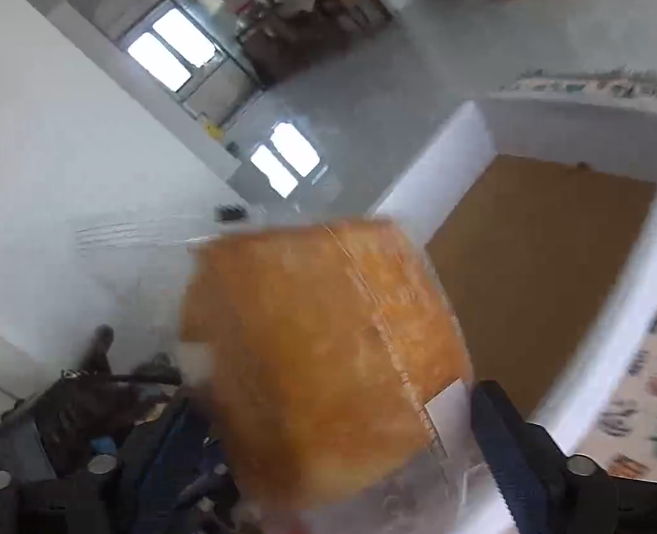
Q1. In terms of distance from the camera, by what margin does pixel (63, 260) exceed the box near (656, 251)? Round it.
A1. 54 in

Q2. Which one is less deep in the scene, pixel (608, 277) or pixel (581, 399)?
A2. pixel (581, 399)

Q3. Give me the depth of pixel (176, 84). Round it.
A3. 152 in

